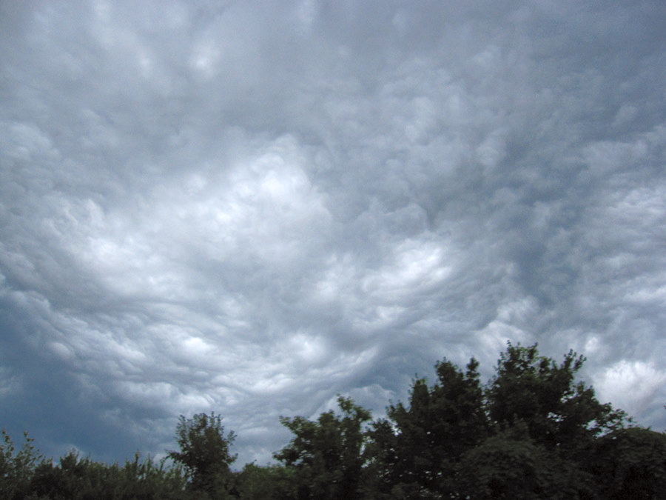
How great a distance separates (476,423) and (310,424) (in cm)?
1333

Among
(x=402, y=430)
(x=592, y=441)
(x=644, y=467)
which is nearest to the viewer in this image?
(x=644, y=467)

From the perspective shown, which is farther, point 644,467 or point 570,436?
point 570,436

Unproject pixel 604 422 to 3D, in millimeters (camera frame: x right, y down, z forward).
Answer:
(19914, 12626, 32844)

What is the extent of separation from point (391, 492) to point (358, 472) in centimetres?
503

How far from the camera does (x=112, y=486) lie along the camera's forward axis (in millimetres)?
31375

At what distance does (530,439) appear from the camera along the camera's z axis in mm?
26391

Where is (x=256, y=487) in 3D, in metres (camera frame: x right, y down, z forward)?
(-4.41, 13.66, 25.80)

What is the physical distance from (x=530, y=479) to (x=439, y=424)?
8929 mm

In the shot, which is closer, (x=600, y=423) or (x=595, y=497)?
(x=595, y=497)

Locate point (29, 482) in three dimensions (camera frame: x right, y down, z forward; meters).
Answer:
(-23.10, 17.71, 34.19)

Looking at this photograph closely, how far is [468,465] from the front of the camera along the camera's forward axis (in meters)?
24.4

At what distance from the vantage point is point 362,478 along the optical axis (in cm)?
2455

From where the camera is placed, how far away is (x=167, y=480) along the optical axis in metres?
33.6

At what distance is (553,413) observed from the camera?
106 feet

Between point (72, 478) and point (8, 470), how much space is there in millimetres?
5019

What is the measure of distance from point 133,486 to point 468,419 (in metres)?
24.3

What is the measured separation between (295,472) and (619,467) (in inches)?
693

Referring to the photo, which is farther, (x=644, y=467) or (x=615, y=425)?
(x=615, y=425)

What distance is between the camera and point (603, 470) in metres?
25.7

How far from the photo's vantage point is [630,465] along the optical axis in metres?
23.6

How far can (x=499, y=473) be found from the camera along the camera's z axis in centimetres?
2247

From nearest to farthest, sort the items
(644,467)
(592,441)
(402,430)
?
(644,467) < (592,441) < (402,430)
